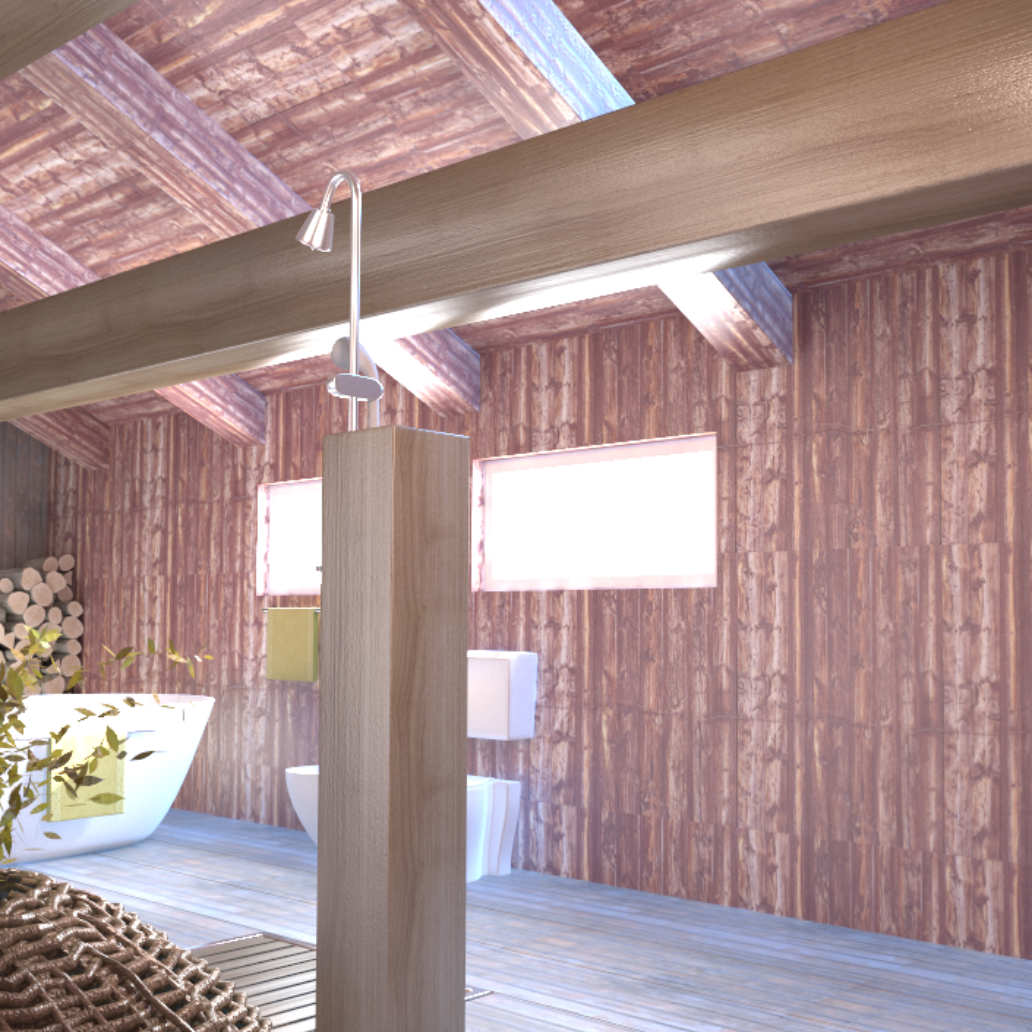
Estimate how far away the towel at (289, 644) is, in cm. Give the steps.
Edges: (292, 607), (292, 680)
Real size ≈ 35.9 cm
Size in pixels = 680 - 607 = 73 px
Focal length ≈ 1300 px
Depth = focal length · real size / size in pixels = 1300 · 35.9 / 73 = 639.3 cm
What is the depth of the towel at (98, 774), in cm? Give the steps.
Edges: (81, 727), (81, 819)
Real size ≈ 38.3 cm
Size in pixels = 819 - 727 = 92 px
Depth = focal length · real size / size in pixels = 1300 · 38.3 / 92 = 541.2 cm
